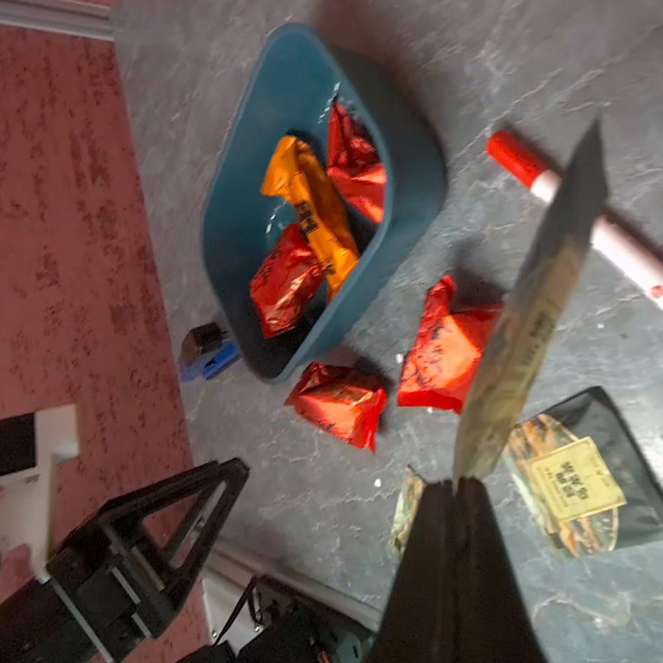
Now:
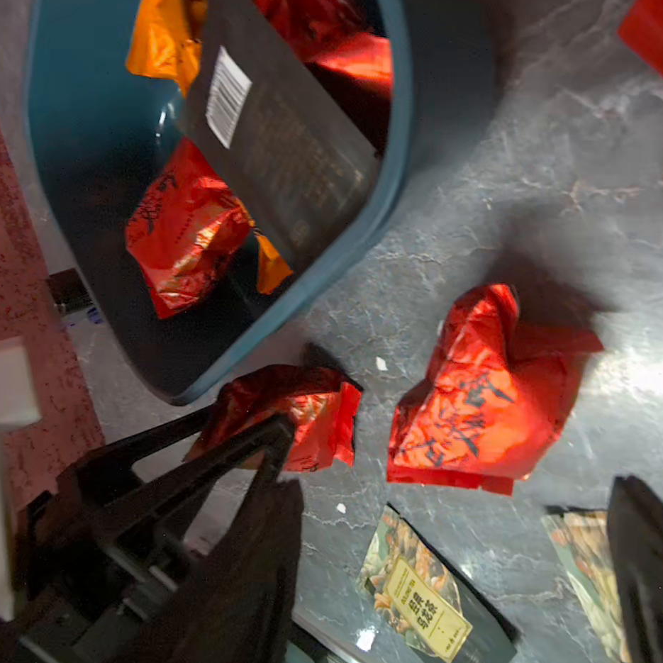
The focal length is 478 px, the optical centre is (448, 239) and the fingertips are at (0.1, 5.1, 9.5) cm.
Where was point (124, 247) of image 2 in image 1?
[249, 294]
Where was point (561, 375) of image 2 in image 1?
[480, 321]
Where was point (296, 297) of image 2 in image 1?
[336, 302]
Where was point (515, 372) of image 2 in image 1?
[455, 317]
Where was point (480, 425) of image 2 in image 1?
[440, 352]
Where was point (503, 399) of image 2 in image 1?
[449, 332]
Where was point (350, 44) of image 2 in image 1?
[374, 168]
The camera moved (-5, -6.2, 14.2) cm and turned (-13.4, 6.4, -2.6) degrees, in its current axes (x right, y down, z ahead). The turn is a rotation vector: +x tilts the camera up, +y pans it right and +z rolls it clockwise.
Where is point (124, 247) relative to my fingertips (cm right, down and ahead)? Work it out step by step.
Match in image 1: (249, 294)
Lens distortion: small
Corrected for the turn = (249, 294) rotated by (13.4, -6.4, 2.6) degrees = (182, 171)
Shift in y = 171 − 247 = -76 px
Pixels from centre = 171 − 239 = -68 px
Depth = (focal length × move down − pixels from centre × move ahead) ÷ shift = (478 × (-6.2) − (-68) × 14.2) ÷ (-76) = (-2963.6 − (-965.6)) ÷ (-76) = -1998 ÷ (-76) = 26.3 cm
Right of the camera = (x − centre x) × depth ÷ focal length = (124 − 448) × 26.3 ÷ 478 = -17.8 cm
Down from the camera = (y − centre y) × depth ÷ focal length = (247 − 239) × 26.3 ÷ 478 = 0.4 cm
From the fingertips = (right, down, depth) − fingertips = (-17.8, 0.4, 26.3) − (0.1, 5.1, 9.5) = (-17.9, -4.7, 16.8) cm
Would closing now pinch that exact spot? no
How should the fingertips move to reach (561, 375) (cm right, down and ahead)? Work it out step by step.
Match in image 1: (480, 321)
Lens distortion: small
Corrected for the turn = (480, 321) rotated by (13.4, -6.4, 2.6) degrees = (425, 208)
Shift in y = 208 − 375 = -167 px
Pixels from centre = 208 − 239 = -31 px
Depth = (focal length × move down − pixels from centre × move ahead) ÷ shift = (478 × (-6.2) − (-31) × 14.2) ÷ (-167) = (-2963.6 − (-440.2)) ÷ (-167) = -2523.4 ÷ (-167) = 15.1 cm
Right of the camera ≈ 3.6 cm
Down from the camera ≈ 4.0 cm
From the fingertips = (right, down, depth) − fingertips = (3.6, 4.0, 15.1) − (0.1, 5.1, 9.5) = (3.5, -1.1, 5.6) cm
Would closing now pinch that exact spot? no
